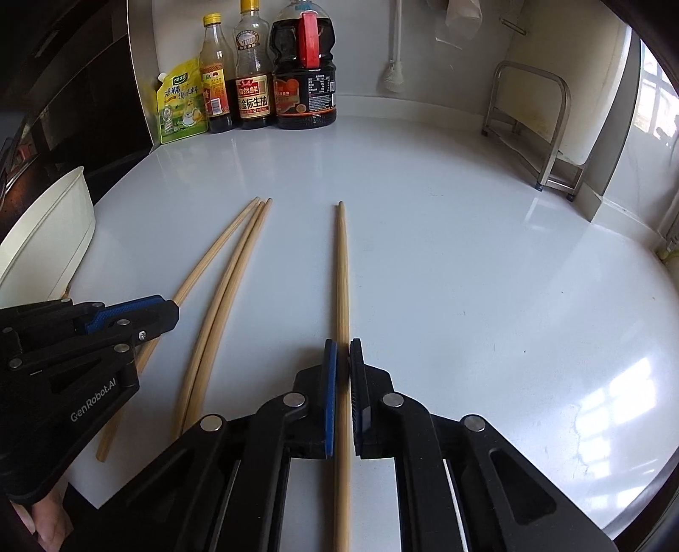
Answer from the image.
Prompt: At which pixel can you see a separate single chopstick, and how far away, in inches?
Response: [341, 263], 6.5 in

